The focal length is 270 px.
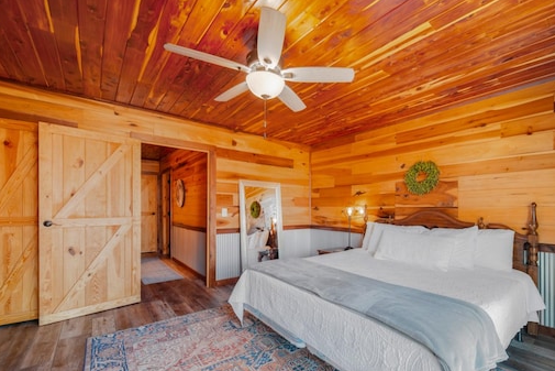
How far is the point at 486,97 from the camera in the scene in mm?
3032

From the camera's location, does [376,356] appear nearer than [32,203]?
Yes

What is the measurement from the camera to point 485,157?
9.92ft

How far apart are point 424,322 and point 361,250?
7.53 ft

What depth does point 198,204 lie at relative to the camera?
5.30m

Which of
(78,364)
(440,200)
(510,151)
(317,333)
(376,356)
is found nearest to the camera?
(376,356)

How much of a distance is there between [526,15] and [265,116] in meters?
2.88

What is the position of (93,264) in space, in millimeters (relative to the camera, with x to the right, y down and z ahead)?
(-2223, 996, 3561)

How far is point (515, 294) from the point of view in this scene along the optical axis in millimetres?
1982

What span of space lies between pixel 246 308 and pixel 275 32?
251 centimetres

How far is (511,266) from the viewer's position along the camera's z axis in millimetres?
2491

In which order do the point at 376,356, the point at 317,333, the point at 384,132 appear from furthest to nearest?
the point at 384,132 > the point at 317,333 > the point at 376,356

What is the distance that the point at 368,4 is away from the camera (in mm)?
1813

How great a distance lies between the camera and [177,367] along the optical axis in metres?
2.24

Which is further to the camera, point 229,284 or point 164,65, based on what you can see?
point 229,284

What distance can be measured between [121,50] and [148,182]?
18.3 ft

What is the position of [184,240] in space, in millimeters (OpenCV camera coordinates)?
(-1916, 1190, 5920)

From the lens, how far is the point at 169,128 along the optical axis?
421cm

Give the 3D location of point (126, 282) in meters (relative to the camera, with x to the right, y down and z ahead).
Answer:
(-1.95, 1.30, 3.75)

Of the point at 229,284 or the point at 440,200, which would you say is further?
the point at 229,284

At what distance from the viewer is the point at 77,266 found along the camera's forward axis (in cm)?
347

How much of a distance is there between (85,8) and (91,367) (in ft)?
8.85

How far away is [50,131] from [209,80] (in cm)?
195
